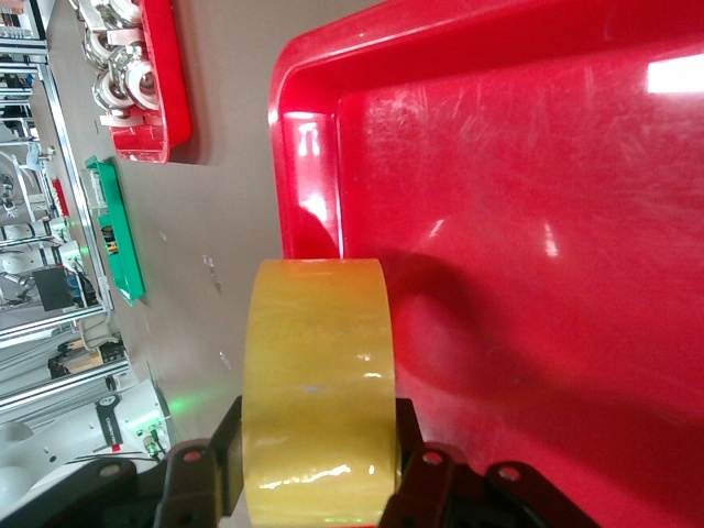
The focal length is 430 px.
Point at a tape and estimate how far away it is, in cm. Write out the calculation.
Position in the image: (319, 363)
Opposite edges: (242, 395), (394, 390)
Span in the image = sqrt((394 - 242)^2 + (395 - 390)^2) = 152 px
Actual span ≈ 4.5 cm
Distance from the camera = focal length * actual span / span in the image = 430 * 4.5 / 152 = 12.7 cm
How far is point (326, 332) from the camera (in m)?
0.133
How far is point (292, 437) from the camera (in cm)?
12.2
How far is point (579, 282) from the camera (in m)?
0.143
